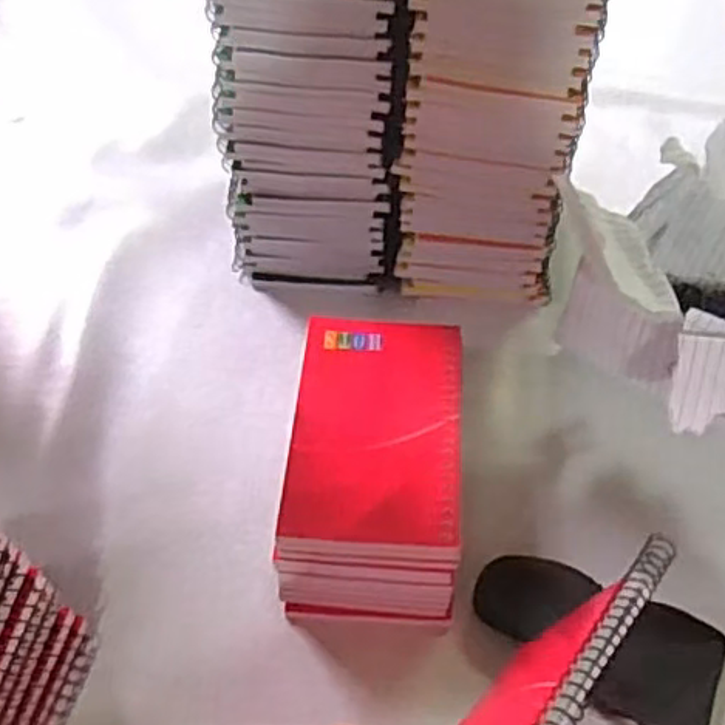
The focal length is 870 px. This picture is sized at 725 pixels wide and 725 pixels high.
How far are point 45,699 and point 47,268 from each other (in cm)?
28.7

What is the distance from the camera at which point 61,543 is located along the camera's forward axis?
44.5 cm

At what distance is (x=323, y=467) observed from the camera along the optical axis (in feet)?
1.333

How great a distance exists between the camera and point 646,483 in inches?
18.52

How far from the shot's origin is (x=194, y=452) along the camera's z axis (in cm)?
49.0

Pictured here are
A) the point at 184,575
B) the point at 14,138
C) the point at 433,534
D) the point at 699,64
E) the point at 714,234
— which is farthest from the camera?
the point at 699,64

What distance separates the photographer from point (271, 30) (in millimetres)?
438

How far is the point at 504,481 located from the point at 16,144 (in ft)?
1.408

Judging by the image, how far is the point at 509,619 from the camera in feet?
1.363

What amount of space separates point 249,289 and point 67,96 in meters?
0.251

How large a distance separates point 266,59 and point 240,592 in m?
0.268

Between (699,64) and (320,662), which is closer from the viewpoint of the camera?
(320,662)

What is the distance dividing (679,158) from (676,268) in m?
0.085

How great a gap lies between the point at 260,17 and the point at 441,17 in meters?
0.090

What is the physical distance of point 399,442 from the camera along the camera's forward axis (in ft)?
1.364

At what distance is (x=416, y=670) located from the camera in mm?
409

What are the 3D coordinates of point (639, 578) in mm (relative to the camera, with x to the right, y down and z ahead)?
(107, 84, 327)

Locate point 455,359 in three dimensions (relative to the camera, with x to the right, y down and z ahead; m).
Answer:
(0.048, -0.002, 0.442)

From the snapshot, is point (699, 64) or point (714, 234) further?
point (699, 64)

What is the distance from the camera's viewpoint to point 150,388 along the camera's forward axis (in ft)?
1.691

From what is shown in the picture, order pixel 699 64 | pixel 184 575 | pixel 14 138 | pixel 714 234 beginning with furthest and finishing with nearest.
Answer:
pixel 699 64 → pixel 14 138 → pixel 714 234 → pixel 184 575

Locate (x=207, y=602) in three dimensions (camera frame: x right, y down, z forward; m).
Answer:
(-0.073, 0.116, 0.435)

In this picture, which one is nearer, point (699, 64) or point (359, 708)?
point (359, 708)
